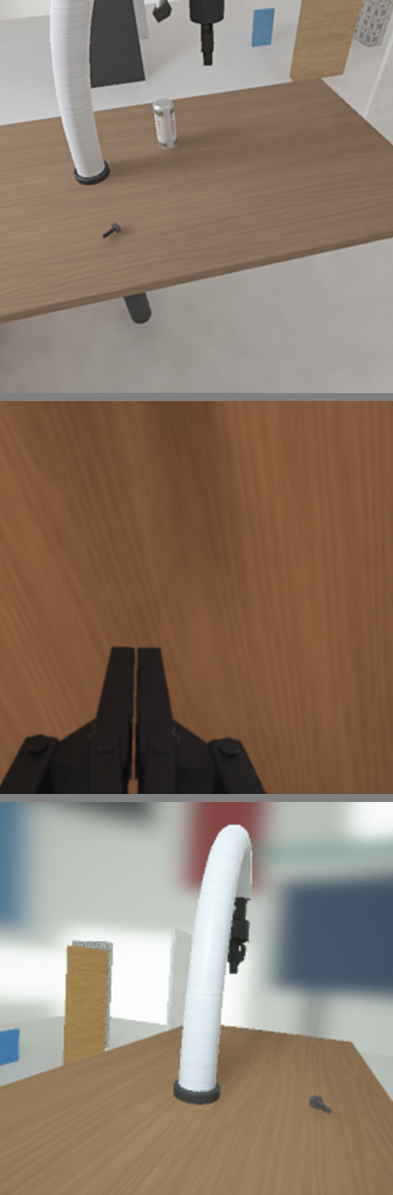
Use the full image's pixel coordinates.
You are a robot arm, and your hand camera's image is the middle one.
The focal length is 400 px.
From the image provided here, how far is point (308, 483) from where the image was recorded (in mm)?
353

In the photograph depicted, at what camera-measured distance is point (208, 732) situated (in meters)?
0.492

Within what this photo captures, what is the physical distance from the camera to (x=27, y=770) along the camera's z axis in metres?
0.082

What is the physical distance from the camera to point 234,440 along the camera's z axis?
32.7 cm

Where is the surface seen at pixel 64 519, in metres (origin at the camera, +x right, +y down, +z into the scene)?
(-0.117, -0.069, 0.343)

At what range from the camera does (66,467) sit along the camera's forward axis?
321 mm

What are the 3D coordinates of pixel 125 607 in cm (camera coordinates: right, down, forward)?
(-7.1, 0.9, 39.5)

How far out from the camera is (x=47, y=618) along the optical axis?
1.284 ft

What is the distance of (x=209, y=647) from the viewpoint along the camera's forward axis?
0.430 m

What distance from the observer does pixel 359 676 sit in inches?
18.48

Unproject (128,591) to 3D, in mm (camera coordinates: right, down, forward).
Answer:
(-67, -6, 386)

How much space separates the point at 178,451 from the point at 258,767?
400 mm

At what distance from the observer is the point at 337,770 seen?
545 millimetres
